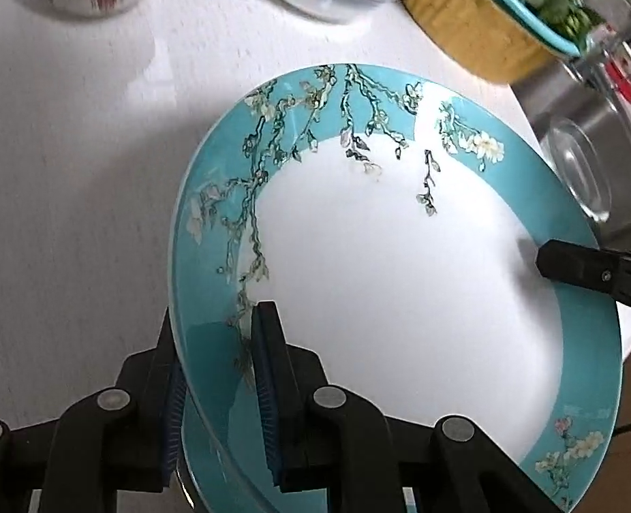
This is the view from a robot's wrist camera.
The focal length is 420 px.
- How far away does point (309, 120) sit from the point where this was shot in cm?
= 18.1
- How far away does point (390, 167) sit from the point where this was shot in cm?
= 20.7
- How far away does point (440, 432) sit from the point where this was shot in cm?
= 7.8
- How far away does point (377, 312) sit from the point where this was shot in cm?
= 18.6
